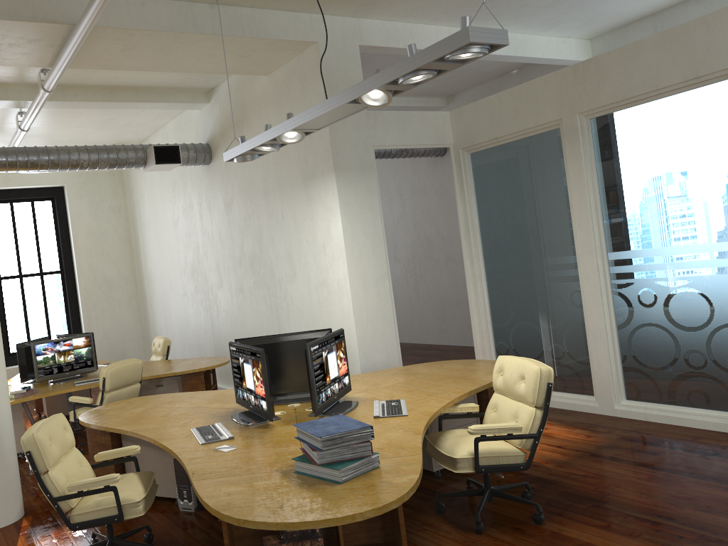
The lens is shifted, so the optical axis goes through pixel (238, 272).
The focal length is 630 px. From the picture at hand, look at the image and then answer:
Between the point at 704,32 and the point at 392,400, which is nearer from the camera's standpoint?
the point at 392,400

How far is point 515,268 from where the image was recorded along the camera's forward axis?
6.98m

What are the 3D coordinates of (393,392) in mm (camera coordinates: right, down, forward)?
(1229, 947, 4983)

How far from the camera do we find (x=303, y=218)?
724cm

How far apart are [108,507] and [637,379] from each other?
5009 millimetres

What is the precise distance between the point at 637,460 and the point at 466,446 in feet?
6.00

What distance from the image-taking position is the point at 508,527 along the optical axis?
404 centimetres

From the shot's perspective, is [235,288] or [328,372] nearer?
[328,372]

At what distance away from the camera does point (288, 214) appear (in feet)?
24.6

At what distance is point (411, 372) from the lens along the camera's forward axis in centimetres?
574

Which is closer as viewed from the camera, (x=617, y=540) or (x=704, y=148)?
(x=617, y=540)

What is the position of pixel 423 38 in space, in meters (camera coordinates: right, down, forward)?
(2.15, -2.73, 7.33)

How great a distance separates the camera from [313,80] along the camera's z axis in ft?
22.2

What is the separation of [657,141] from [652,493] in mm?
3068

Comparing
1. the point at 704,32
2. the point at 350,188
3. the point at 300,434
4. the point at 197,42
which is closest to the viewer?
the point at 300,434

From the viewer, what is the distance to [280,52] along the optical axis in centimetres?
682

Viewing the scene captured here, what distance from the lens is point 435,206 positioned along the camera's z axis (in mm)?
11676

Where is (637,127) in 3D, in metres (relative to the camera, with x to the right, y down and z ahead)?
(3.60, -1.31, 5.68)

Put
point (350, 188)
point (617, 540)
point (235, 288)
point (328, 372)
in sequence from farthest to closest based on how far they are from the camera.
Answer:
point (235, 288), point (350, 188), point (328, 372), point (617, 540)

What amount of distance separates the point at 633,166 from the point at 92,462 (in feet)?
18.2

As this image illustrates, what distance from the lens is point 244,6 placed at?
6.22 meters

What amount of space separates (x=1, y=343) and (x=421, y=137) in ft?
16.4

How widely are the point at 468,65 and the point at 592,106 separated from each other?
364 centimetres
